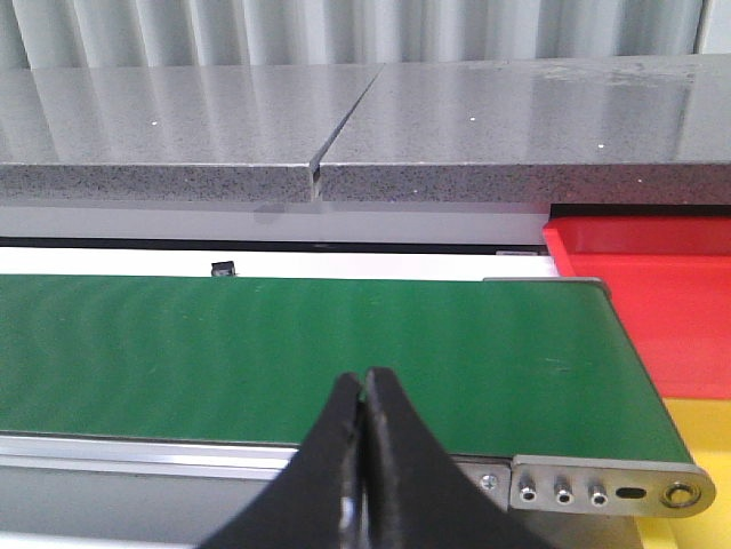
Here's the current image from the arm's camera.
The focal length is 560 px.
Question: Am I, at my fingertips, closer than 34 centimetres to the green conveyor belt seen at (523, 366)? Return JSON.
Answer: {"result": true}

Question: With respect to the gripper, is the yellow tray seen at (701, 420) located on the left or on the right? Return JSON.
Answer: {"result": "right"}

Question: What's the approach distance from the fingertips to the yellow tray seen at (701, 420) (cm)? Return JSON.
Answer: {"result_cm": 17.5}

